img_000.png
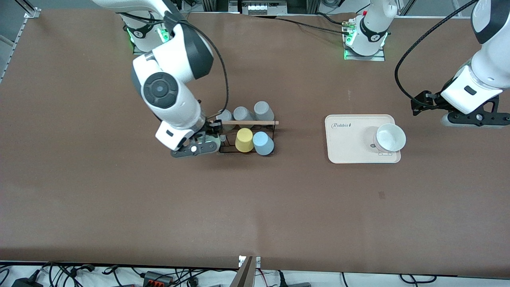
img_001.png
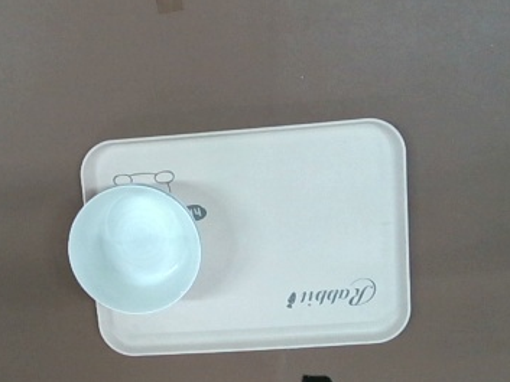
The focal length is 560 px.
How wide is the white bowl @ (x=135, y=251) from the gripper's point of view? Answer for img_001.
The breadth of the white bowl @ (x=135, y=251) is about 12.0 centimeters.
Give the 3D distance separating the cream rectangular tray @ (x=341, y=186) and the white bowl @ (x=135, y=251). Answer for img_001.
A string stretched from the cream rectangular tray @ (x=341, y=186) to the white bowl @ (x=135, y=251) would measure 20.7 centimeters.
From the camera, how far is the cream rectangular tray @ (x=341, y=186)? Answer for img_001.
Along the camera's viewing axis, the cream rectangular tray @ (x=341, y=186) is 53.2 centimeters out.
